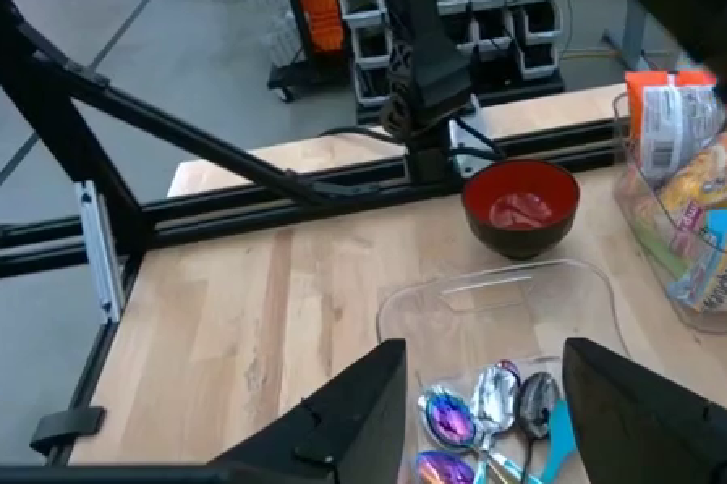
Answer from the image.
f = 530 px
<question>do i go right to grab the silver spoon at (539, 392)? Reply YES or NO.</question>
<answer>YES</answer>
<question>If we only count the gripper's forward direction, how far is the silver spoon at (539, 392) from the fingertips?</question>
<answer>25.6 cm</answer>
